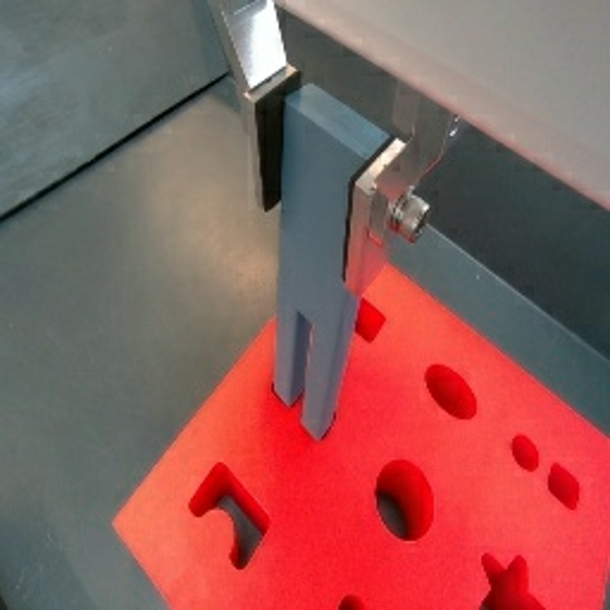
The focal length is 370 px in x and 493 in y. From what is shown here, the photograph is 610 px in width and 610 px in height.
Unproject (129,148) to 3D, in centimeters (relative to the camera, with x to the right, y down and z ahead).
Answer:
(-18.7, -13.0, 41.2)

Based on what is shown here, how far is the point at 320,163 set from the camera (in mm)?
129

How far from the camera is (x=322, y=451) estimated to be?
226mm

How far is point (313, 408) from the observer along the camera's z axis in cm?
20.9

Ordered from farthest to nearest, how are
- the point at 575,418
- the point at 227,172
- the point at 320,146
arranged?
the point at 227,172, the point at 575,418, the point at 320,146

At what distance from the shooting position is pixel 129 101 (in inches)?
16.49

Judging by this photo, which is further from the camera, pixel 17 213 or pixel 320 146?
pixel 17 213

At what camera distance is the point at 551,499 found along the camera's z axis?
22.5 centimetres

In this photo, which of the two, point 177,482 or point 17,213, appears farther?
point 17,213

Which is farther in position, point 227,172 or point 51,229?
point 227,172

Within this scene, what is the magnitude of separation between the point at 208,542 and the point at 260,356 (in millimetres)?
91

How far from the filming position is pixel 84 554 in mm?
233

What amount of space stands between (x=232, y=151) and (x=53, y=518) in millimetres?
312

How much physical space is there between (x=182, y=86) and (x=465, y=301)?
376mm

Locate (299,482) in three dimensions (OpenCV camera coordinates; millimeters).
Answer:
(0, 78, 216)

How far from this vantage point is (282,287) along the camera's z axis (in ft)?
0.590

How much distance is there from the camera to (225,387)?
0.785ft

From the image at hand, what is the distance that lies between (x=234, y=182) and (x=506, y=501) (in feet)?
1.066

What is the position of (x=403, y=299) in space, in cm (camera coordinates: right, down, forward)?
(8.1, -0.3, 28.5)

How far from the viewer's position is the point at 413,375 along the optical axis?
0.839ft

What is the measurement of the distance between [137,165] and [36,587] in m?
0.299

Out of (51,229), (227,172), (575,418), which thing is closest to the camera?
(575,418)

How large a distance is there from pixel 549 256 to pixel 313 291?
0.288 m
